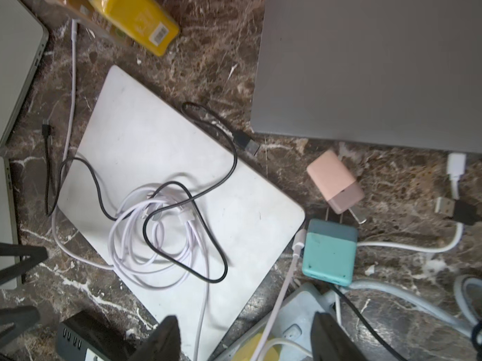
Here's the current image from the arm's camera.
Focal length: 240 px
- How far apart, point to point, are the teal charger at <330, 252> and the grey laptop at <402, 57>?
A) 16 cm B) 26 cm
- A
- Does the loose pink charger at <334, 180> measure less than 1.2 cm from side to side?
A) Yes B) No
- B
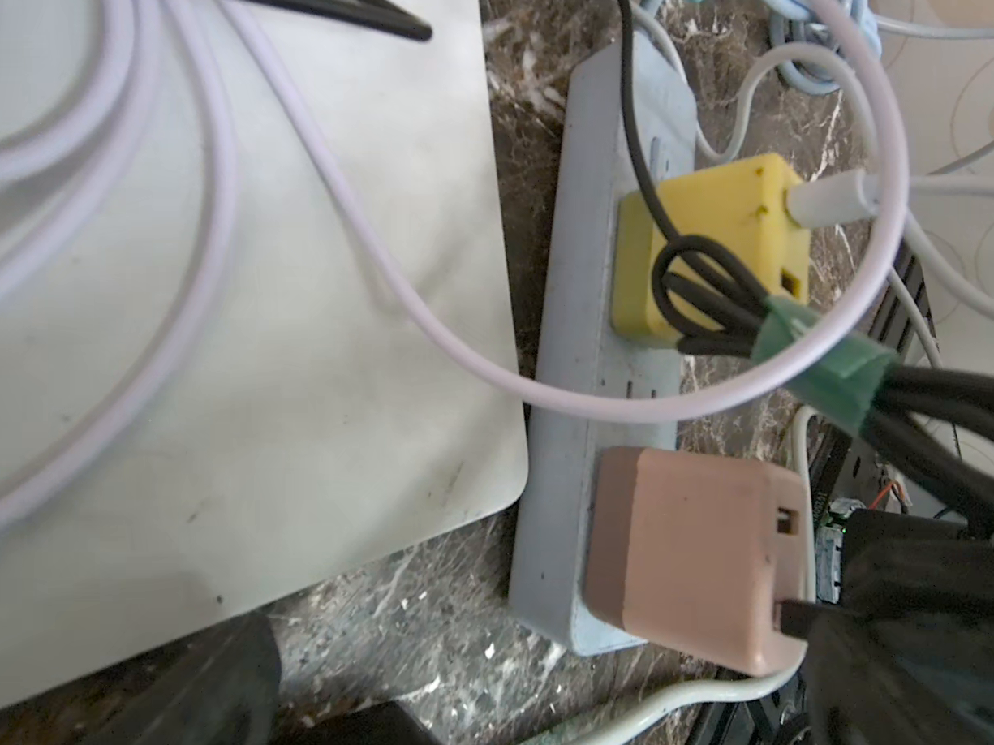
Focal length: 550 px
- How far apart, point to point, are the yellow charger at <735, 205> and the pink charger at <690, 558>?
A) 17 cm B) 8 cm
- B
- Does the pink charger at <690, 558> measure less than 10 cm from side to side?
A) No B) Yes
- B
